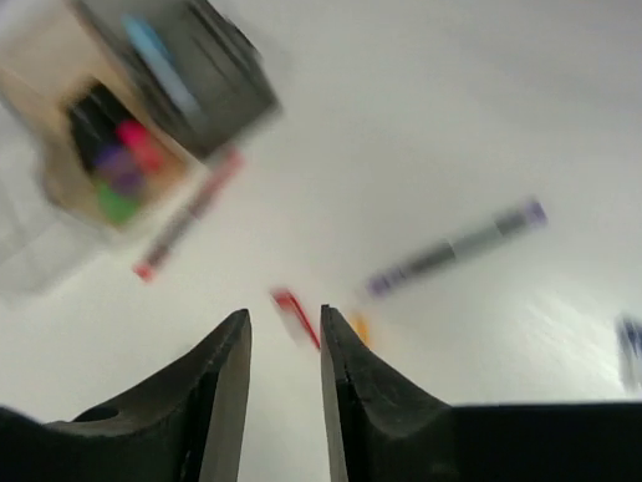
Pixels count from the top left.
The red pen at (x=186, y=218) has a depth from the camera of 360 mm.
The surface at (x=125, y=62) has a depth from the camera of 411 mm.
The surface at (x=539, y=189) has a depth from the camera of 312 mm.
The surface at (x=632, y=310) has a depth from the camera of 281 mm.
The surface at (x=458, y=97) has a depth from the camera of 343 mm.
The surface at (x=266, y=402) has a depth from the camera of 308 mm.
